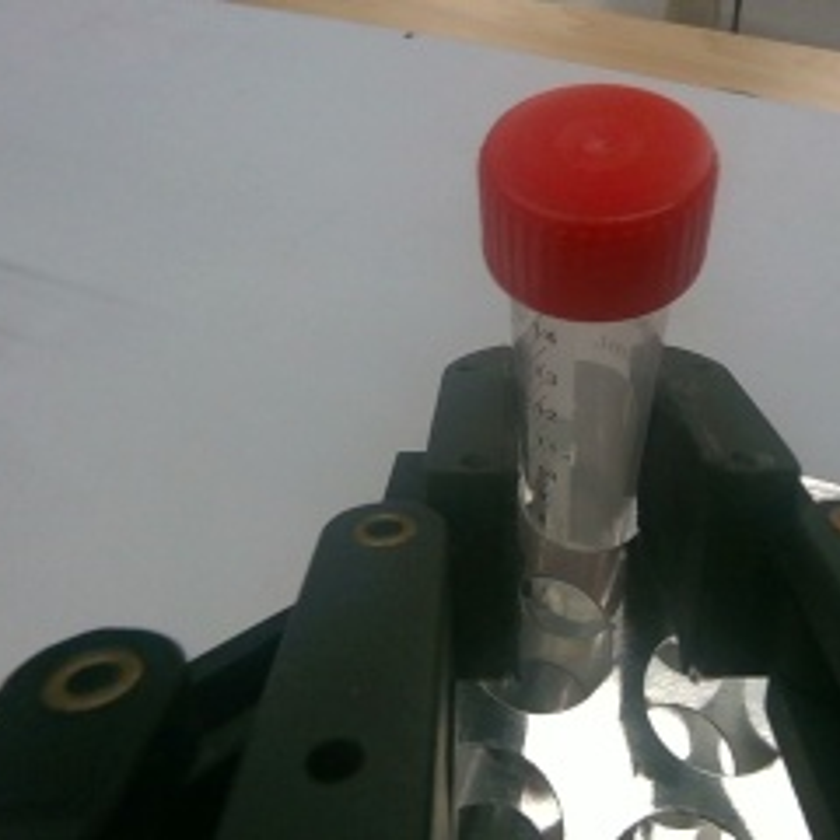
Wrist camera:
Is the red cap more than 3 cm in width? -> no
How far back from the lens is the red cap? Tell me briefly. -> 5.9 cm from the camera.
